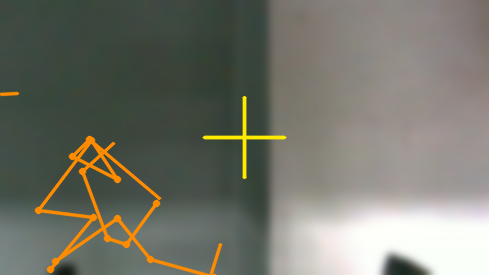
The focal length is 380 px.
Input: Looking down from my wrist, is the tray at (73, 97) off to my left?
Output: Yes
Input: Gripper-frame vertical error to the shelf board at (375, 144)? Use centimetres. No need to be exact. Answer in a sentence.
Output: The vertical component of the shelf board at (375, 144)'s offset from the gripper axis, in the wrist image, is 2 centimetres up.
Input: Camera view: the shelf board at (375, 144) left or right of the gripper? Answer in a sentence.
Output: The side of the gripper that the shelf board at (375, 144) is on is the right.
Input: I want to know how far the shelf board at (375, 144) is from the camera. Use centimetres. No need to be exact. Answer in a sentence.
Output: From the lens, the shelf board at (375, 144) is about 13 centimetres away.
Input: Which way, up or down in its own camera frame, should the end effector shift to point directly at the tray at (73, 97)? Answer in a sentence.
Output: In the camera picture, the jaws need to travel toward the tray at (73, 97) by going up.
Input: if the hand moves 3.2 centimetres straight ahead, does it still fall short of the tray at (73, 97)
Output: Yes
